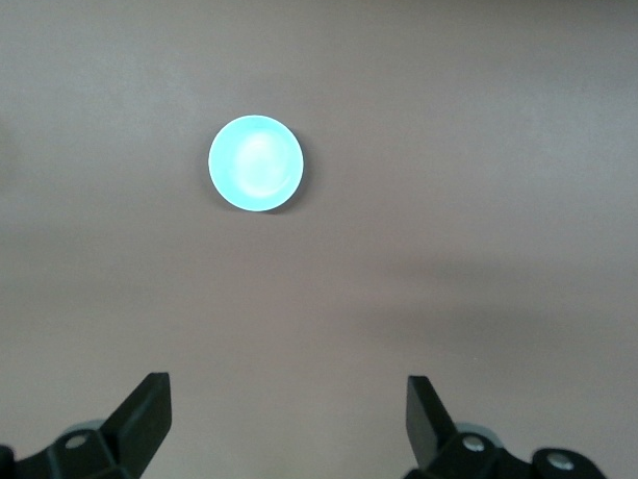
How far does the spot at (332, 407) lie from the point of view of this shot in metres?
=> about 0.593 m
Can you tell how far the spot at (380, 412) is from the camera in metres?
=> about 0.594 m
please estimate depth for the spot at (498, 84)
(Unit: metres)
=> about 0.529 m
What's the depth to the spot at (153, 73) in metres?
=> about 0.528 m
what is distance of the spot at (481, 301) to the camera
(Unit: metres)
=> about 0.571 m
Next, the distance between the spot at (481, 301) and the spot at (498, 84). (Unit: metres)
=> about 0.296 m
